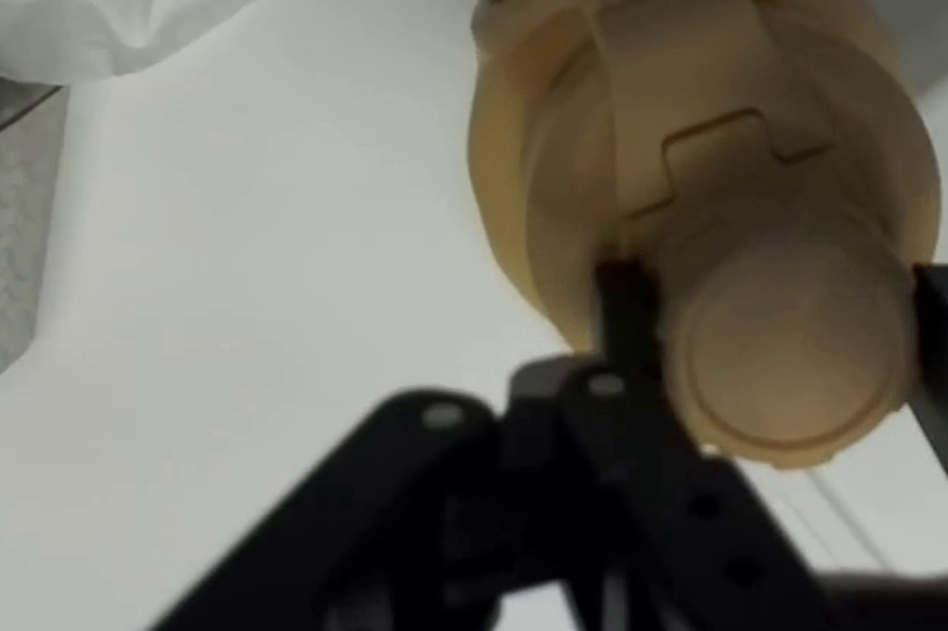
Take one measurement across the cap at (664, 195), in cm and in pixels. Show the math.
True size ≈ 7.7 cm
Edges: (496, 261), (910, 99)
Size in pixels = sqrt((910 - 496)^2 + (261 - 99)^2) = 445 px
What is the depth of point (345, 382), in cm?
43.5
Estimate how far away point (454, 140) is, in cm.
40.8
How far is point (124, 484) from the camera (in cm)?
44.5
